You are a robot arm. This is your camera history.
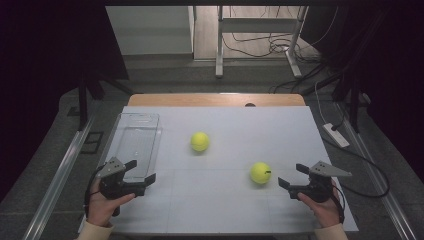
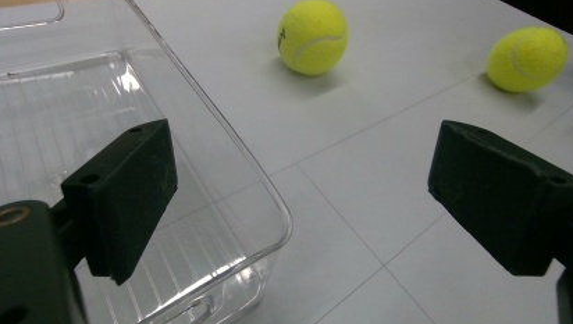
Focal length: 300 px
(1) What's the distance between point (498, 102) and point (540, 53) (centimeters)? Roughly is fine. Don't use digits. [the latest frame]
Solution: Six centimetres.
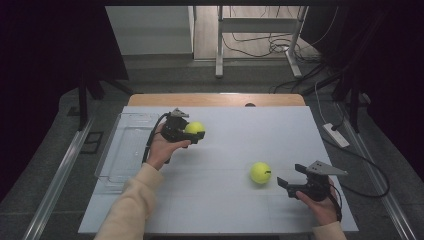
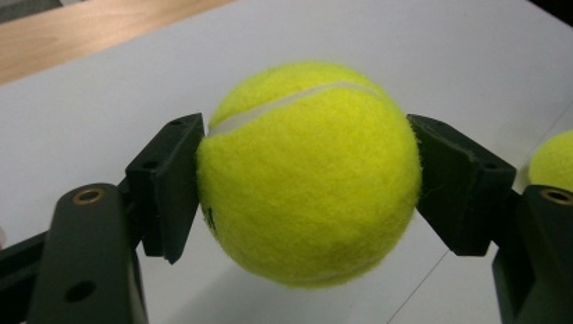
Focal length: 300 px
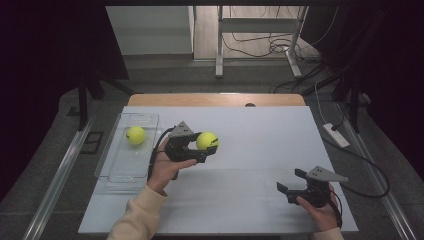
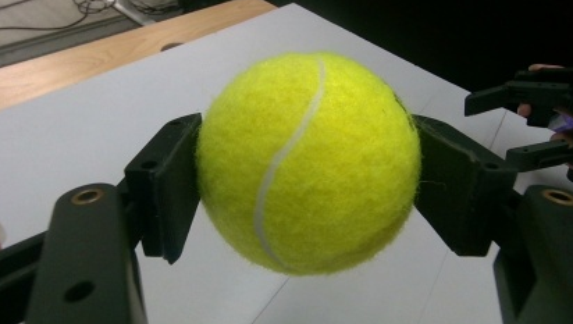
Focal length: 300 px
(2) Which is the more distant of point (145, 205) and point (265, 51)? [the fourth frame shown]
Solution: Point (265, 51).
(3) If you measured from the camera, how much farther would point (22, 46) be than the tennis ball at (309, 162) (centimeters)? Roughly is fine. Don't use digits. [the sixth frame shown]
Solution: One hundred thirty-three centimetres.
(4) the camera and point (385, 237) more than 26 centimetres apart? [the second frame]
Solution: No.
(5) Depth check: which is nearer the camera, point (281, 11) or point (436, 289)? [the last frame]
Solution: Point (436, 289).
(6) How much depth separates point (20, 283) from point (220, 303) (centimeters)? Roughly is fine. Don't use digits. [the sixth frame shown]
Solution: Fourteen centimetres.
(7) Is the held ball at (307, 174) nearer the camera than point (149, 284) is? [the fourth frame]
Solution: Yes.
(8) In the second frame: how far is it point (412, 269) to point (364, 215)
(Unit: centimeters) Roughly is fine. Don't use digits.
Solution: Four centimetres.
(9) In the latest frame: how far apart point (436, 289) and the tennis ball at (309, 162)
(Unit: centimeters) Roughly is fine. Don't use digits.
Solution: Twenty-three centimetres.
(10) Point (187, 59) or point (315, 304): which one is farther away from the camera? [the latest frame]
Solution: Point (187, 59).
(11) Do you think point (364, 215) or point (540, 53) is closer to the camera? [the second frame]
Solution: Point (364, 215).
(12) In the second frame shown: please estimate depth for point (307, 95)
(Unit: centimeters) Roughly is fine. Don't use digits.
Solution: Twenty-eight centimetres.
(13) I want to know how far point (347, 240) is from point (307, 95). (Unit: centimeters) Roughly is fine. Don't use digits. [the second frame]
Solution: Fourteen centimetres.
